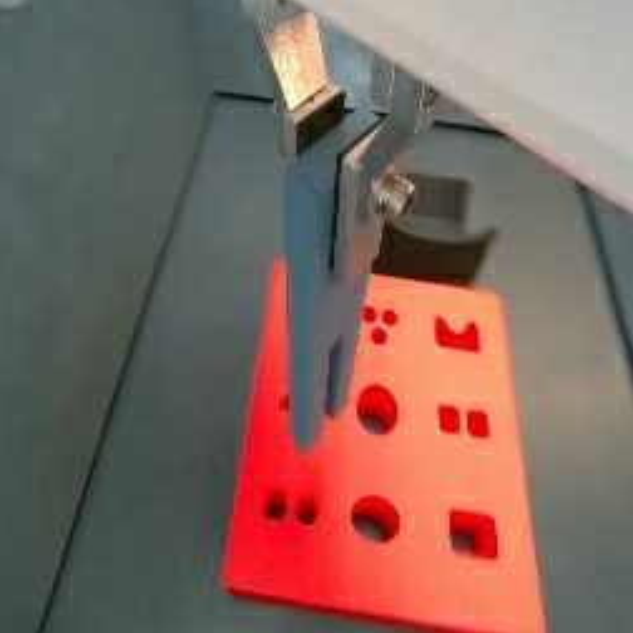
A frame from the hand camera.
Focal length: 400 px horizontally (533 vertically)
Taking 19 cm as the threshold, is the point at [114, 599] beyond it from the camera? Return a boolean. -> true
